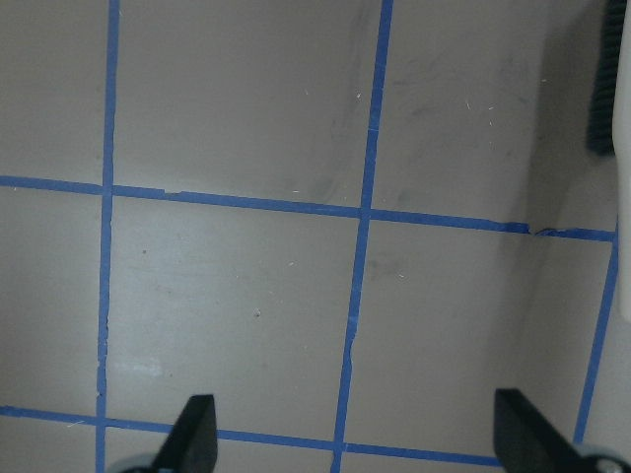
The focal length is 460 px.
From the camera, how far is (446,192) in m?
0.422

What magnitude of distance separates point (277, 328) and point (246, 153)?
0.561 ft

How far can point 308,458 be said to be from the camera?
0.469 meters

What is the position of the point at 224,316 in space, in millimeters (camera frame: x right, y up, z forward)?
(-90, -77, 448)

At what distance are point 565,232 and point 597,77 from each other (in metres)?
0.139

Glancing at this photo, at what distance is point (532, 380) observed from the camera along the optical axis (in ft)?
1.470

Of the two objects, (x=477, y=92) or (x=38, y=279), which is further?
(x=38, y=279)

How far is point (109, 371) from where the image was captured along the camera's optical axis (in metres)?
0.460

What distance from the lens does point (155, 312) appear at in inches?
17.68

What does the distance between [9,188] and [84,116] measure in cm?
10.3

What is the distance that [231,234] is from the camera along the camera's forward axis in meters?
0.434

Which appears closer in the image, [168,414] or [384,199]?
[384,199]

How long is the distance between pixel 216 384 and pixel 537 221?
1.142ft

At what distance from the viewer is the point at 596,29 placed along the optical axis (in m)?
0.395

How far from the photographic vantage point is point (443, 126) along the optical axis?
0.413 meters

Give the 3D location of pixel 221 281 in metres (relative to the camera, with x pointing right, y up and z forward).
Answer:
(-0.092, -0.042, 0.442)

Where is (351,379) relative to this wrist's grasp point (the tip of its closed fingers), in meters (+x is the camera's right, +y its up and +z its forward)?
(0.022, -0.083, 0.293)

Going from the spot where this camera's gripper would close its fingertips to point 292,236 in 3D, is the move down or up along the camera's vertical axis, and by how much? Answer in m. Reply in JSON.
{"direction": "up", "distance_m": 0.059}

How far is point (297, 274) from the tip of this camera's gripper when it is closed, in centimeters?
28.1

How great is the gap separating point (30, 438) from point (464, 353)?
45.5 cm

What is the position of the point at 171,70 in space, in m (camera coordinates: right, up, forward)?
(-0.131, 0.151, 0.412)

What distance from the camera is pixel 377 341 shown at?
0.447m

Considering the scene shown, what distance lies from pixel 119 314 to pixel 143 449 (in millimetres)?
147

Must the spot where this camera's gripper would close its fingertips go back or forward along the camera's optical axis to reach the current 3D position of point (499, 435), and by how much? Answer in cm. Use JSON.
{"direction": "back", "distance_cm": 1.9}
